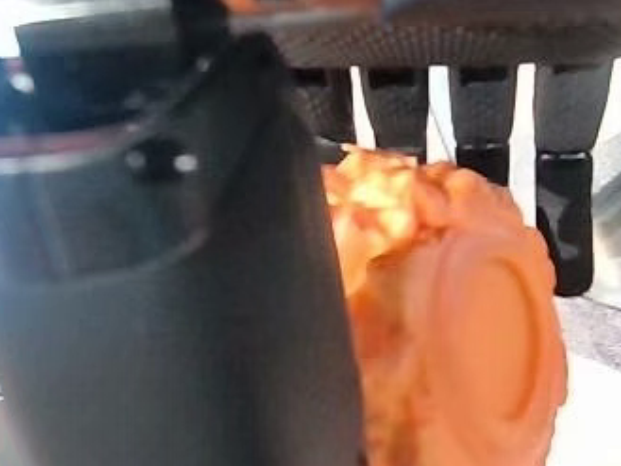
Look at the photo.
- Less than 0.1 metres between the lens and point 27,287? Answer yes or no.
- Yes
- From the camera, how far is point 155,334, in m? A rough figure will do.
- Maybe 0.07 metres.
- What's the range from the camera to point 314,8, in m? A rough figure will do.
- That's 0.06 metres.
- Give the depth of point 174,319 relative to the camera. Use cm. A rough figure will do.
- The camera is 7 centimetres from point 174,319.
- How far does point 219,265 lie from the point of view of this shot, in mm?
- Roughly 66 millimetres.
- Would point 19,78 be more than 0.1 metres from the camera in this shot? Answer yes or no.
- No
